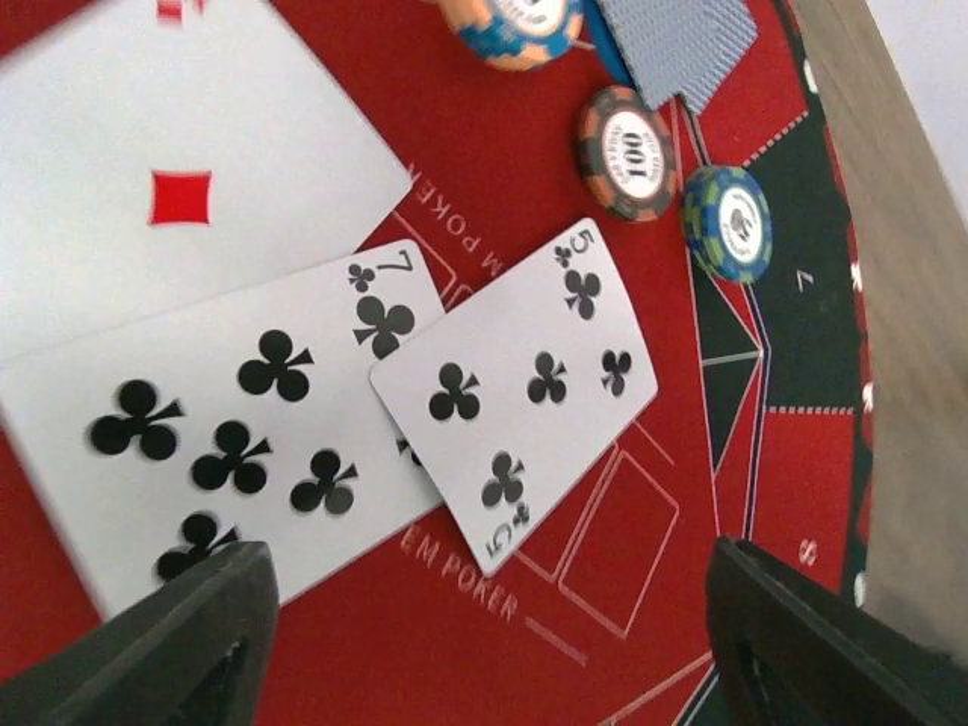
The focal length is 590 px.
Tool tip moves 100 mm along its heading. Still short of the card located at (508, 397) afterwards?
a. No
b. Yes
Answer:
a
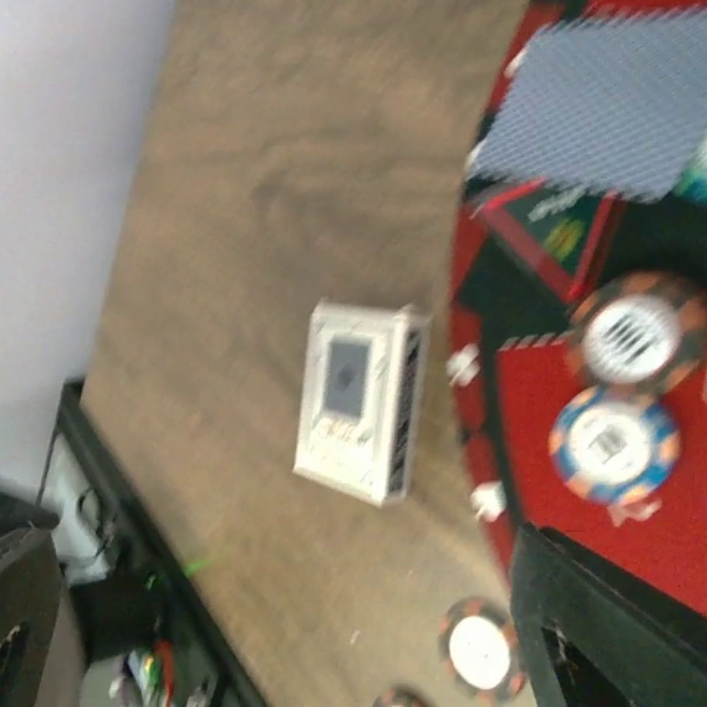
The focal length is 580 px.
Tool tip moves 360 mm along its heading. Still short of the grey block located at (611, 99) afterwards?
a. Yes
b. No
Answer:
b
